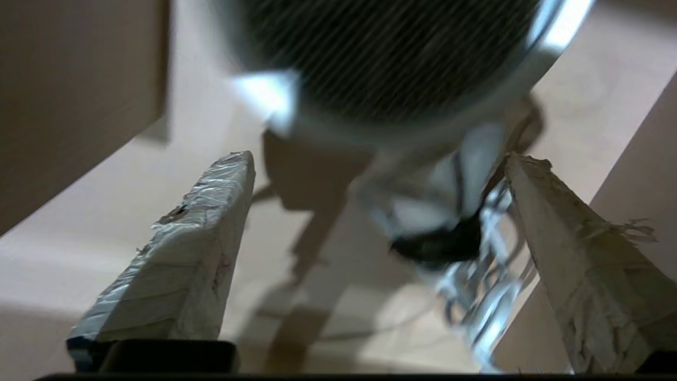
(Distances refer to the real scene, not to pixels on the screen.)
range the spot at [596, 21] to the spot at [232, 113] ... 20 cm.
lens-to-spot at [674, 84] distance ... 20 cm.
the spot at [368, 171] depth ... 22 cm.
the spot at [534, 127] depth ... 21 cm.
